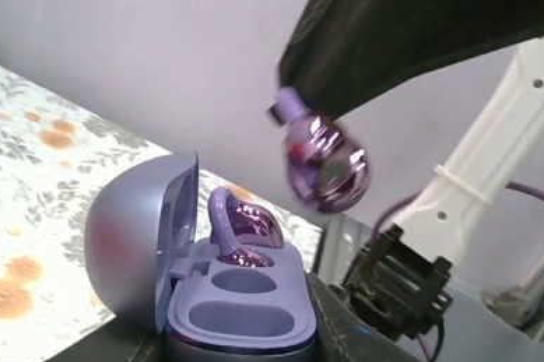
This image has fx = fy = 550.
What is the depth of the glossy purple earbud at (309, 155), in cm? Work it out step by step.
Actual size ≈ 1.3 cm
Edges: (288, 178), (338, 125)
Apparent size = sqrt((338 - 288)^2 + (178 - 125)^2) = 73 px
Depth = focal length * actual size / apparent size = 550 * 1.3 / 73 = 9.8 cm
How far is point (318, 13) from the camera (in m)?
0.110
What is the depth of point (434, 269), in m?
0.449
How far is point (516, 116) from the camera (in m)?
0.403
